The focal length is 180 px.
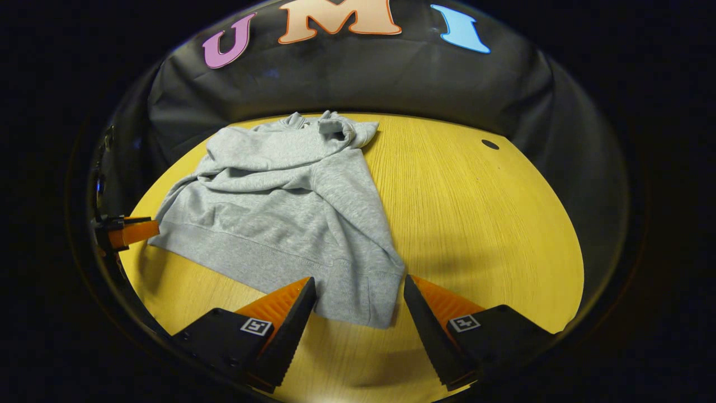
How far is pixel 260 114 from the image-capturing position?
51.1 centimetres

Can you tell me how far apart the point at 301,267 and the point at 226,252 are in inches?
3.89

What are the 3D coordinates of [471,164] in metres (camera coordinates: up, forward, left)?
(0.091, 0.290, -0.218)

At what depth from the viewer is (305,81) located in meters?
0.418

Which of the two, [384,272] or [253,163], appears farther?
[253,163]

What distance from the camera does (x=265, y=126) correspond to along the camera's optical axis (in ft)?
1.222

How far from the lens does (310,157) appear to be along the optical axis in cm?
26.8

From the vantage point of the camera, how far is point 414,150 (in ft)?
1.042

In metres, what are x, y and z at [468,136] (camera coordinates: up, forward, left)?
(0.218, 0.396, -0.305)

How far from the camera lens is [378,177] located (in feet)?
0.847

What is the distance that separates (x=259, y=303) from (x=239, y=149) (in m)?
0.297

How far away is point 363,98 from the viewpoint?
458 millimetres

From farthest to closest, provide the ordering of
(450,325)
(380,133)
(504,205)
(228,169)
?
(380,133)
(228,169)
(504,205)
(450,325)

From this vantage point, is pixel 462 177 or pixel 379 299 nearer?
pixel 379 299

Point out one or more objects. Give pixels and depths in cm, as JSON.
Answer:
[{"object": "hem", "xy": [370, 302], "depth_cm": 13.5}]

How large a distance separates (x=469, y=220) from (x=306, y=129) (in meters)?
0.359

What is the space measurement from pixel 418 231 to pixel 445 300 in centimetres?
10.3

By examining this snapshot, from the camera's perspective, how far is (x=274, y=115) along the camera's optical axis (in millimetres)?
517
